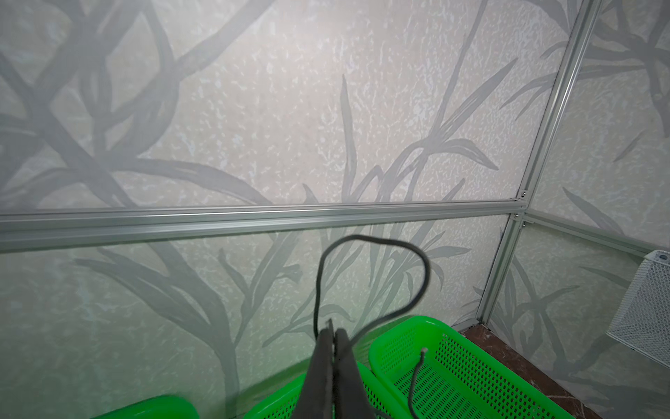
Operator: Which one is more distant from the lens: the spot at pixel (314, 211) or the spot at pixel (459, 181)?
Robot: spot at pixel (459, 181)
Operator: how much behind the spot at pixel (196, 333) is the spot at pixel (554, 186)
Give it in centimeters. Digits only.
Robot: 28
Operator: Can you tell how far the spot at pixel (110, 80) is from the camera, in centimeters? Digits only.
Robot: 25
